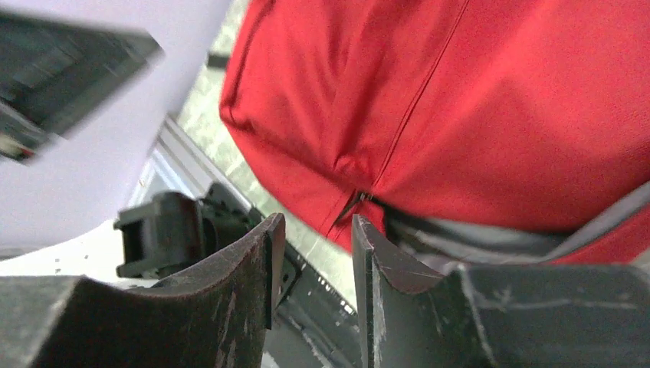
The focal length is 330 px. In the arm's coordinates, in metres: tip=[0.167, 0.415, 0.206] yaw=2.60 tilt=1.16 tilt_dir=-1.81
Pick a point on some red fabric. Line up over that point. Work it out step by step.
Red fabric: at (460, 100)
Spot straight below the gripper: (435, 236)
Gap right in the picture ≈ 0.043 m
Gap up in the picture ≈ 0.088 m
Picture right, in the arm's axes = (cos(yaw), sin(yaw)) = (cos(2.60), sin(2.60)) = (-0.857, 0.516)
Picture up, in the arm's axes = (-sin(yaw), cos(yaw)) = (-0.516, -0.857)
Move = gap right × picture right + gap up × picture up = 0.043 × (-0.857, 0.516) + 0.088 × (-0.516, -0.857) = (-0.082, -0.053) m
Goal = tip + move = (0.167, 0.415) + (-0.082, -0.053) = (0.085, 0.362) m
Length of the move = √((-0.082)² + (-0.053)²) = 0.098 m
Already lined up (within 0.02 m)? 0.098 ≥ 0.02, so no
